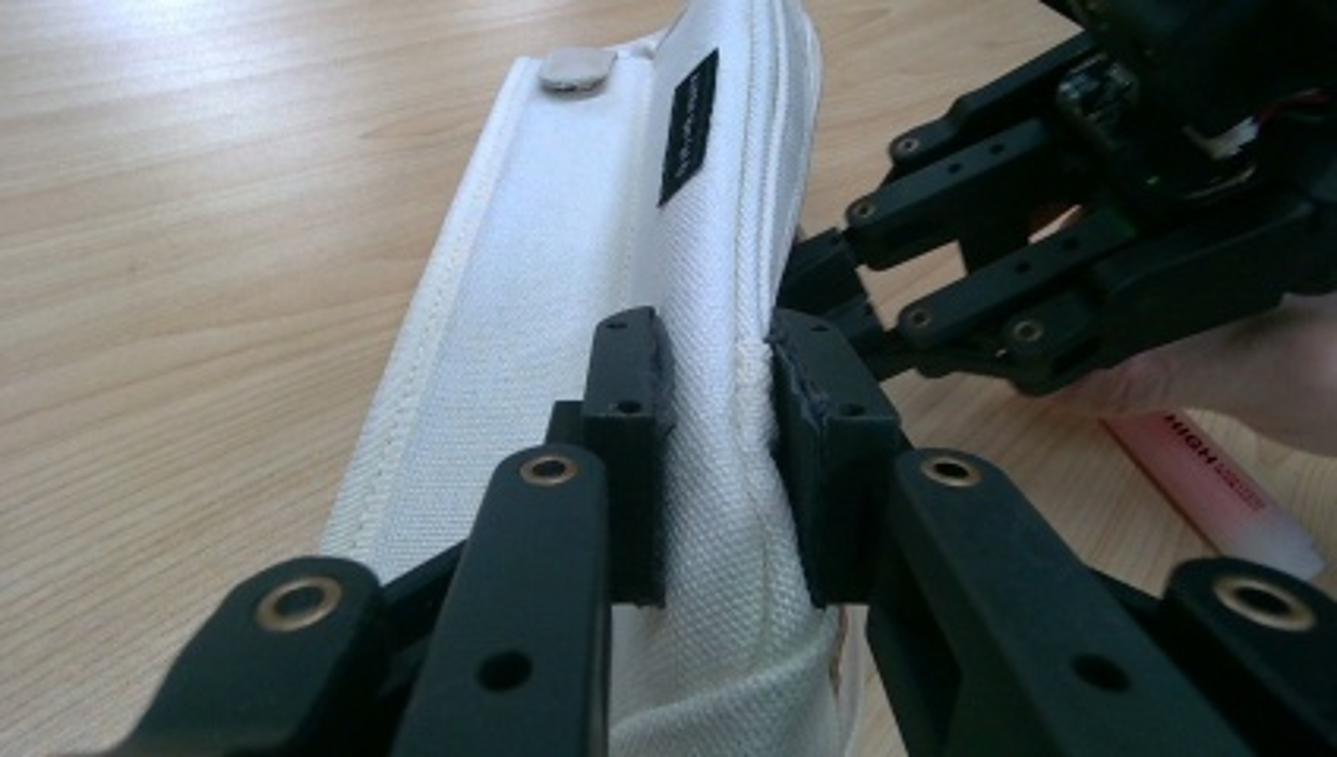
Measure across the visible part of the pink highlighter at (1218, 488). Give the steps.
Actual span ≈ 2.5 cm
Edges: (1187, 522), (1239, 468)
Span in pixels = √((1239 − 1187)² + (522 − 468)²) = 75 px
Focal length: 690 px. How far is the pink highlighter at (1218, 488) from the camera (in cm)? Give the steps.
Distance from the camera = focal length × actual span ÷ span in pixels = 690 × 2.5 ÷ 75 = 23.0 cm
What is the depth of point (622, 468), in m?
0.084
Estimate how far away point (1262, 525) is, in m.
0.216
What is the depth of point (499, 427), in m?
0.175
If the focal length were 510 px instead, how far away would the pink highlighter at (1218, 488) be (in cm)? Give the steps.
Distance from the camera = focal length × actual span ÷ span in pixels = 510 × 2.5 ÷ 75 = 17.0 cm
